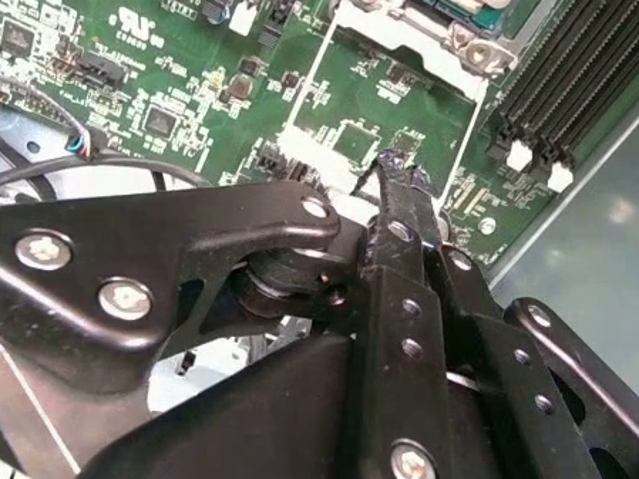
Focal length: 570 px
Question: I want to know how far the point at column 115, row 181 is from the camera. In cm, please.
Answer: Around 26.5 centimetres.

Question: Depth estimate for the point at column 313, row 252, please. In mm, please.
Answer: 111 millimetres or so.

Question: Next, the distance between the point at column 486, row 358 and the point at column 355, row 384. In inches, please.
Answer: roughly 1.1 inches

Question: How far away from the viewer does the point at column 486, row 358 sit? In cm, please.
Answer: The point at column 486, row 358 sits about 9.1 centimetres away.

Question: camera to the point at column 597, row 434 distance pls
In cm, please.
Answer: It's about 9.9 centimetres away.

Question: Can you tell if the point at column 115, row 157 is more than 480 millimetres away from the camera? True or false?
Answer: False.

